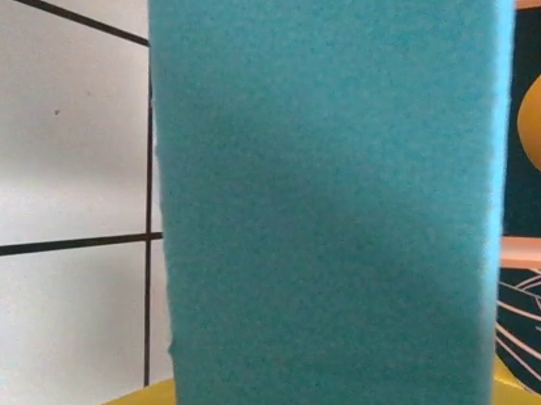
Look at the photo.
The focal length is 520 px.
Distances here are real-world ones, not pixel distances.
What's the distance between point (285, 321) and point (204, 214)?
1.4 centimeters

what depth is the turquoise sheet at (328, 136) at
5.1 centimeters

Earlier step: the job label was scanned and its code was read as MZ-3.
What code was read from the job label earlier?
MZ-3

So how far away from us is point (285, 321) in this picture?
5.5 centimeters

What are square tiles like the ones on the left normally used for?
Covering floors or walls

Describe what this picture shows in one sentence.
A fuzzy teal piece of material fills the middle of a close-up view, with white tiles and dark lines on the left, a dark patterned surface with an orange-yellow round shape on the right, and yellow parts at the bottom.

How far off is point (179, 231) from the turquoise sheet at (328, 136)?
1.9 centimeters

